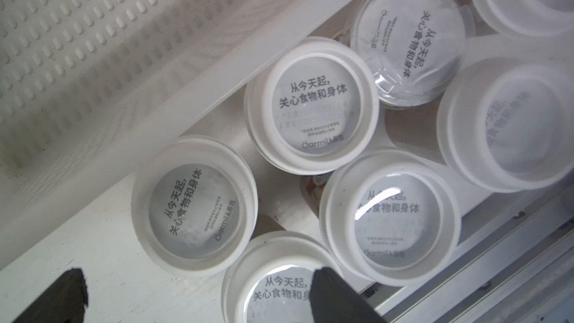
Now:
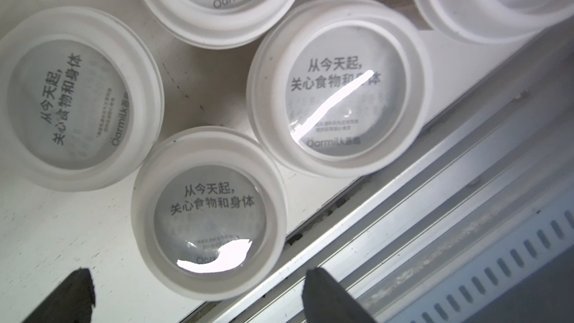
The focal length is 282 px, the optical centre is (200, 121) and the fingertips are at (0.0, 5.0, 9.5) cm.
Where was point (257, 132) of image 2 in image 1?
[327, 240]
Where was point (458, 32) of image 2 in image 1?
[474, 181]
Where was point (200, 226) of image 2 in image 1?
[275, 312]
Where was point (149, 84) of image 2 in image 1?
[252, 196]
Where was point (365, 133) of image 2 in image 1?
[408, 249]
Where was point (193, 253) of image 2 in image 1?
out of view
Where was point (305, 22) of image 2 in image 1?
[370, 168]
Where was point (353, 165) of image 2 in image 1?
[401, 276]
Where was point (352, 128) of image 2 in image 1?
[398, 244]
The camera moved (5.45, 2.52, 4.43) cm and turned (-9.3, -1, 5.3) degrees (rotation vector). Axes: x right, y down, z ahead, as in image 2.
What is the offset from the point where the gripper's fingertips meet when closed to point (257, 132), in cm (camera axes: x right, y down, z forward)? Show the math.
In image 1: (327, 240)
Lens distortion: small
Without the rotation = (327, 240) rotated by (9.3, 1, -5.3) degrees = (335, 178)
Disparity in x = 335 − 257 = 78 px
Pixels from centre = 335 − 200 = 135 px
Depth = (focal length × move right − pixels from centre × move ahead) / disparity = (282 × 5.45 − 135 × 4.43) / 78 = (1536.9 − 598.05) / 78 = 938.85 / 78 = 12.0 cm
Right of the camera = (x − centre x) × depth / focal length = (257 − 200) × 12.0 / 282 = 2.4 cm
Down from the camera = (y − centre y) × depth / focal length = (132 − 121) × 12.0 / 282 = 0.5 cm
From the fingertips = (right, down, depth) − fingertips = (2.4, 0.5, 12.0) − (0.0, 5.0, 9.5) = (2.4, -4.5, 2.5) cm
Would the fingertips close on that exact spot? no
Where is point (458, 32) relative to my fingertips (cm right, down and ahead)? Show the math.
In image 1: (474, 181)
Lens distortion: small, but non-square pixels can throw off triangulation
Depth ≈ 11.5 cm
Right of the camera ≈ 10.6 cm
Down from the camera ≈ -3.4 cm
From the fingertips = (right, down, depth) − fingertips = (10.6, -3.4, 11.5) − (0.0, 5.0, 9.5) = (10.6, -8.4, 2.0) cm
Would the fingertips close on that exact spot? no
